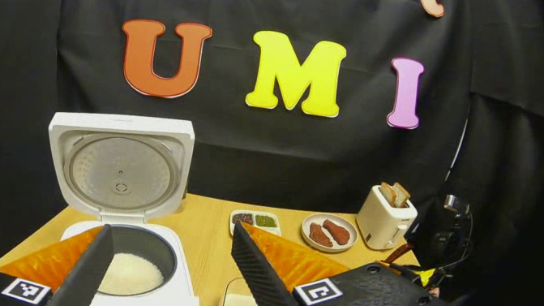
**Report the depth value at the point at column 8, row 257. (Unit: cm) Number only.**
28.2

**In this picture, how far from the camera is the point at column 326, row 122? (Unit: cm) Number only.**
90.0

**Say which is more distant from the camera: the point at column 180, row 275 or the point at column 200, row 78.**
point at column 200, row 78

**How far away does the point at column 144, row 195 sit from the point where this was shot? (Unit: cm) Number only.**
41.5

**From this vantage point, how far off is the point at column 107, row 10? (Unit: cm) Number only.**
63.3

**How far from the camera would you say the point at column 349, row 140 is? (Unit: cm) Number only.**
92.6

**Using depth, how far is the point at column 326, row 122 from the point at column 144, row 195? (Unit: cm) Number only.**
67.1

**Distance of the point at column 349, row 140 relative to the point at column 8, row 257? (Unit: cm) Number only.**
106.3

